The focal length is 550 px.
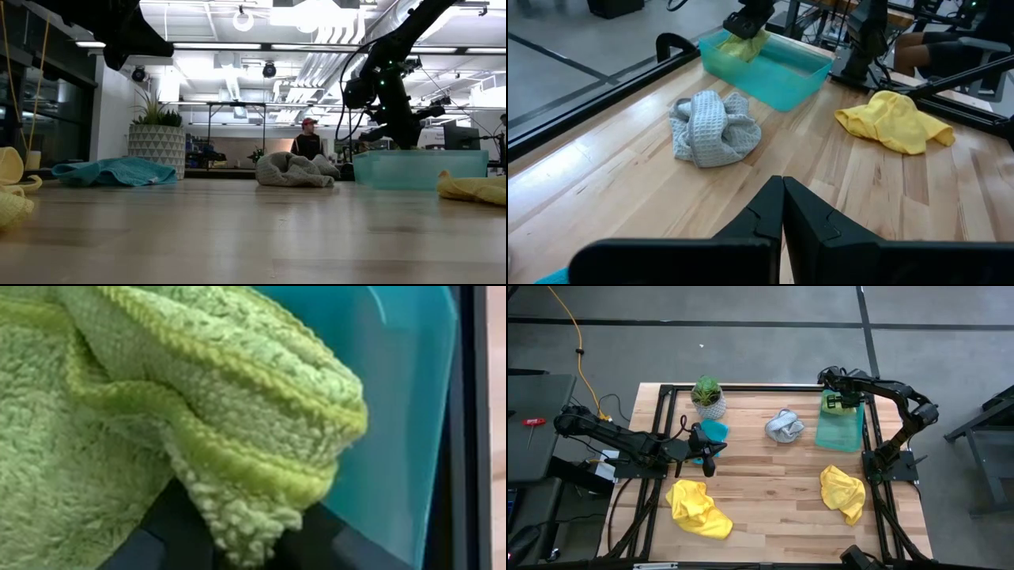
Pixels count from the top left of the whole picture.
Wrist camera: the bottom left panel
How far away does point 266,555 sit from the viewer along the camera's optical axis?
0.075 m

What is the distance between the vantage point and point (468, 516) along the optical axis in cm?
21.5

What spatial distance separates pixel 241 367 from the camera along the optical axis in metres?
0.082

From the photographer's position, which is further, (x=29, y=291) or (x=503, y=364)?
(x=503, y=364)

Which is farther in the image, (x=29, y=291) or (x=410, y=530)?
(x=410, y=530)

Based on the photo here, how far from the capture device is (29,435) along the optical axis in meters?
0.104

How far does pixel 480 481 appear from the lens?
213 millimetres

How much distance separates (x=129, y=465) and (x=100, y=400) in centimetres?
1.5

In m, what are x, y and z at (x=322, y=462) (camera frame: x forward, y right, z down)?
(0.086, 0.010, 0.005)

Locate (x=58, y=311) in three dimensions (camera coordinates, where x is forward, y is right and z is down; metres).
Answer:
(0.103, -0.039, -0.023)

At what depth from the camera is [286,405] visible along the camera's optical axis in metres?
0.083

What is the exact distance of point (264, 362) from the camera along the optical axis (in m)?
0.083

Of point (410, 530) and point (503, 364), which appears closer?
point (410, 530)

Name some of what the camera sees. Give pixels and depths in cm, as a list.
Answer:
- lime green towel (253, 489): 7.9 cm

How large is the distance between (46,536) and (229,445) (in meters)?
0.048

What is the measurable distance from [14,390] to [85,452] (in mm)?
19

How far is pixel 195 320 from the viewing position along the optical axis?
0.086 m
